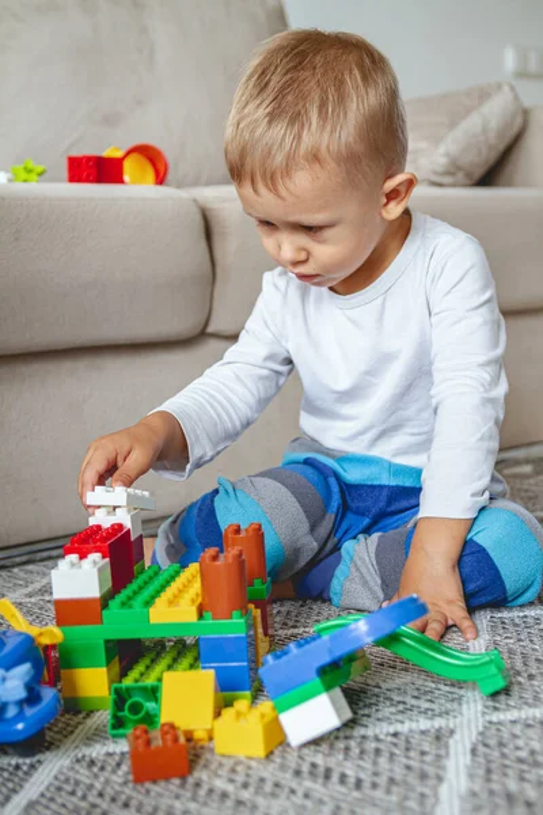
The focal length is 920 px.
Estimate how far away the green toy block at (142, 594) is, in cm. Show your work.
Edge pixels: (110, 624), (177, 564)
Real size ≈ 6.3 cm
Apparent size = √((177 - 110)² + (624 - 564)²) = 90 px
Depth = focal length × real size / apparent size = 920 × 6.3 / 90 = 64.4 cm
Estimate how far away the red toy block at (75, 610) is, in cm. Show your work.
Edge pixels: (54, 613), (101, 610)
Real size ≈ 3.2 cm
Apparent size = √((101 - 54)² + (613 - 610)²) = 47 px
Depth = focal length × real size / apparent size = 920 × 3.2 / 47 = 62.6 cm
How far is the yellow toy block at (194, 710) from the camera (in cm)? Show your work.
Edge pixels: (197, 669), (197, 742)
Real size ≈ 4.5 cm
Apparent size = 742 - 669 = 73 px
Depth = focal length × real size / apparent size = 920 × 4.5 / 73 = 56.7 cm
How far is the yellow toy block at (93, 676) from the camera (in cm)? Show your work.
Edge pixels: (61, 688), (120, 675)
Real size ≈ 4.2 cm
Apparent size = √((120 - 61)² + (688 - 675)²) = 60 px
Depth = focal length × real size / apparent size = 920 × 4.2 / 60 = 64.4 cm
